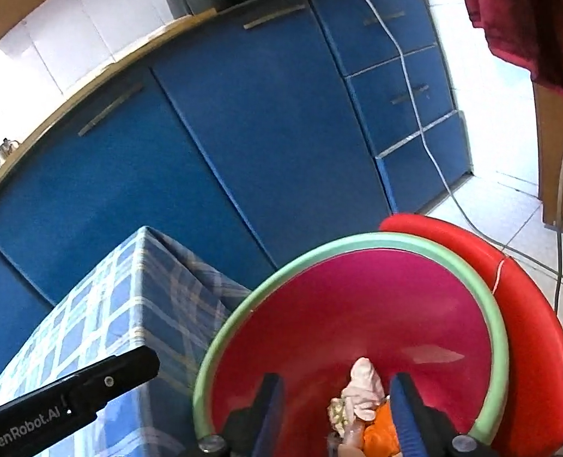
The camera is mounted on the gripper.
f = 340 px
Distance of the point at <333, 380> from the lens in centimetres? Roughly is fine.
39

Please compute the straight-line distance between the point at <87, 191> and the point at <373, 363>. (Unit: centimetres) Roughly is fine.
60

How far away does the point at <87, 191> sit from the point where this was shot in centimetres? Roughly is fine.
58

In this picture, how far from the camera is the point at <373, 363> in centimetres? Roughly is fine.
39

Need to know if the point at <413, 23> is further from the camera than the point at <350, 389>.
Yes.

